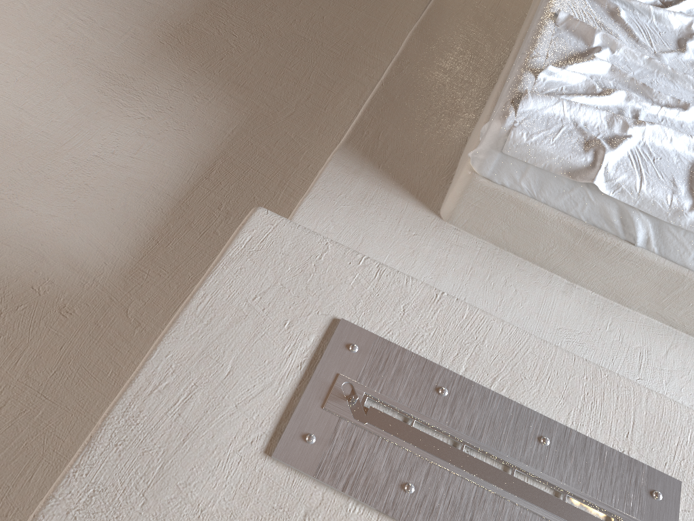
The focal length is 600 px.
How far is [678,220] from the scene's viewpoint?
59.8 inches

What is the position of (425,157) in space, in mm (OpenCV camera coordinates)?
(262, -340, 2014)

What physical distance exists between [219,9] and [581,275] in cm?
184

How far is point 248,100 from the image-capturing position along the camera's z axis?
90.4 inches

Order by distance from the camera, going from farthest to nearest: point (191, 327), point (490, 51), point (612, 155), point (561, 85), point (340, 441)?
point (490, 51), point (561, 85), point (612, 155), point (191, 327), point (340, 441)

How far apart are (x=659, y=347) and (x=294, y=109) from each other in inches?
59.2

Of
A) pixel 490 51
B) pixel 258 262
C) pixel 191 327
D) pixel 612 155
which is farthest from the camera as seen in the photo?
pixel 490 51

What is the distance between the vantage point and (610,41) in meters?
1.79

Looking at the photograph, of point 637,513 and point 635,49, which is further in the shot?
point 635,49

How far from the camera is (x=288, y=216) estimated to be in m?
2.03

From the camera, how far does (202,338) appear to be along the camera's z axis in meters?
1.11

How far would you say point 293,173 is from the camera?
2.14 metres

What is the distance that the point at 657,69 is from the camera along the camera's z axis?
178 centimetres

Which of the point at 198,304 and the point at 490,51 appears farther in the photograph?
the point at 490,51

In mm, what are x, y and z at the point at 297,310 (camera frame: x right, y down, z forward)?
(-97, 100, 1183)

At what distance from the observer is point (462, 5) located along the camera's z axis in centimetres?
256

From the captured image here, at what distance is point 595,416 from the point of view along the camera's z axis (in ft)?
3.87

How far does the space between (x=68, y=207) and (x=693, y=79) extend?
193 centimetres

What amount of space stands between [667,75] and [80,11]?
215cm

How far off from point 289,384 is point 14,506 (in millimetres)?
828

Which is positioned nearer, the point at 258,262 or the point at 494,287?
the point at 258,262

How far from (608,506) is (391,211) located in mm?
1036

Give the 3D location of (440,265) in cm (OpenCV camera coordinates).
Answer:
(28, 2, 179)
